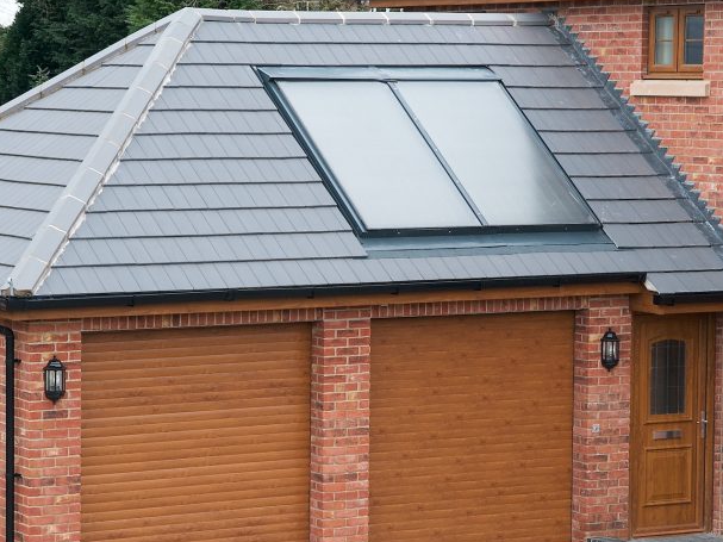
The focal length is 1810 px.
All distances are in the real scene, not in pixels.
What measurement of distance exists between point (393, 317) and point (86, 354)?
2.72 m

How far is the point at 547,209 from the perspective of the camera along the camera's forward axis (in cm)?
1617

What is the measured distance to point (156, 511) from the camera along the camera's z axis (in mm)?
14344

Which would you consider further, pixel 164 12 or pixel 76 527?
pixel 164 12

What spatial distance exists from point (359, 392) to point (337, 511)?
1.00 m

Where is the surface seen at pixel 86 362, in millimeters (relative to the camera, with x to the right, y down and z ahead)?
(-2135, 712, 13983)

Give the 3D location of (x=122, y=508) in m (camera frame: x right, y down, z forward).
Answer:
(-1.89, 1.87, 14.20)

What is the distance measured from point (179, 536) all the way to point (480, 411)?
9.78 ft

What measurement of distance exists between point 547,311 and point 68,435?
15.0 feet

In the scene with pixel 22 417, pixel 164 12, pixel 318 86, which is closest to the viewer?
pixel 22 417

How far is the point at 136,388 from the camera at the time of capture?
14.2 m

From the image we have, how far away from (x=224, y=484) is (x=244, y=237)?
2.01 metres

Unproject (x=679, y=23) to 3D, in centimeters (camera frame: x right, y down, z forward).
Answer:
(300, -234, 1733)

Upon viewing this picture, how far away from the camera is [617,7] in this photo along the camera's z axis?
1776 centimetres

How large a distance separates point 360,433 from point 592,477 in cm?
239

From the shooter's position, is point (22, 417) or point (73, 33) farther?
point (73, 33)

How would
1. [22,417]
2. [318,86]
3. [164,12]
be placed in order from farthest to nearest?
[164,12] > [318,86] > [22,417]

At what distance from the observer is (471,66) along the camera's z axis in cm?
1747

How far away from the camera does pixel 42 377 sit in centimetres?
1363

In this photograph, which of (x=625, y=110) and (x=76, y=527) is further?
(x=625, y=110)

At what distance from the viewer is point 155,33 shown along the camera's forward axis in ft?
54.3

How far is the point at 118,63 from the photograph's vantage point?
639 inches

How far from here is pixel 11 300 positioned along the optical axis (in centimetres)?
1315
